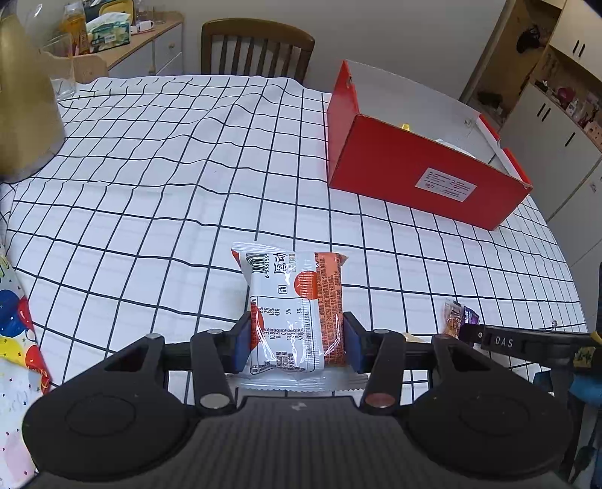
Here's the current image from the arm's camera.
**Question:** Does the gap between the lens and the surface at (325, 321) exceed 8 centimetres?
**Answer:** Yes

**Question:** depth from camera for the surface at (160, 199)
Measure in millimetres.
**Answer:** 274 millimetres

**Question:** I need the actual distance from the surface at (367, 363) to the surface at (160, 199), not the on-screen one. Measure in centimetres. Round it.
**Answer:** 27 centimetres

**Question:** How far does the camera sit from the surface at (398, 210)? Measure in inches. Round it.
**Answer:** 13 inches

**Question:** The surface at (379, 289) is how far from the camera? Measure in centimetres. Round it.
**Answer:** 27 centimetres

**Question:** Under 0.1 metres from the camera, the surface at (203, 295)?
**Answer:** No

